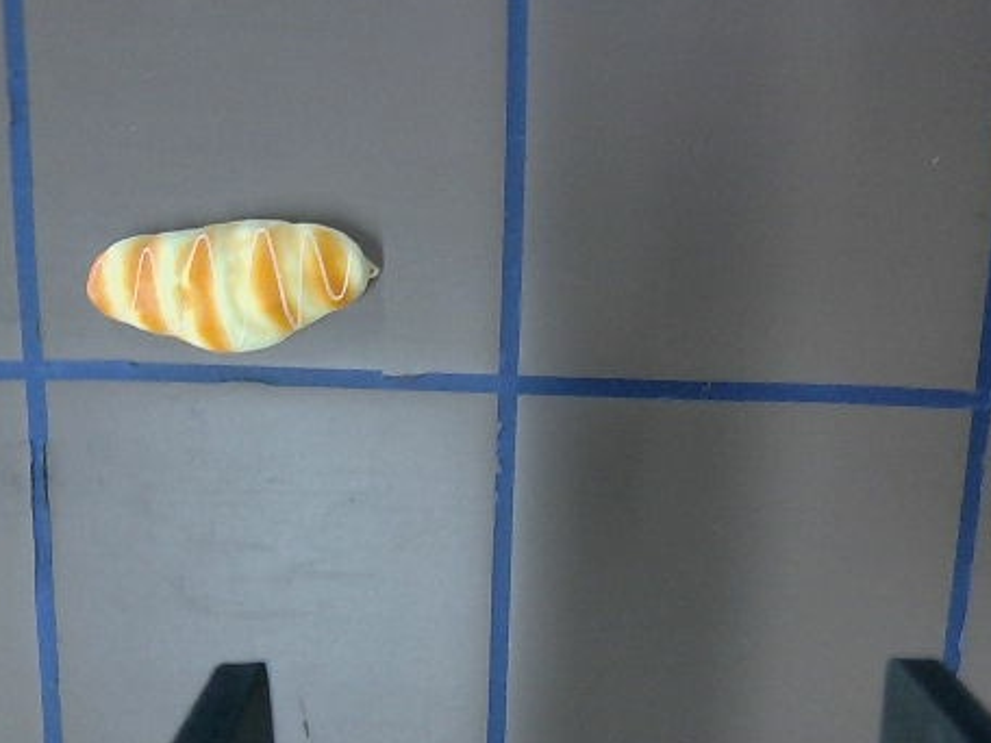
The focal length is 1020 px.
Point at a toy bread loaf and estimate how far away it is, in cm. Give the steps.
Pixel: (237, 283)
Endpoints: (96, 307), (373, 267)
Apparent size = √((373 - 96)² + (307 - 267)²) = 280 px
True size ≈ 13.3 cm
Depth = focal length × true size / apparent size = 1020 × 13.3 / 280 = 48.5 cm
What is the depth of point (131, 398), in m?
0.52
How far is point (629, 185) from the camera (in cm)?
49.2
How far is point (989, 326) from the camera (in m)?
0.50
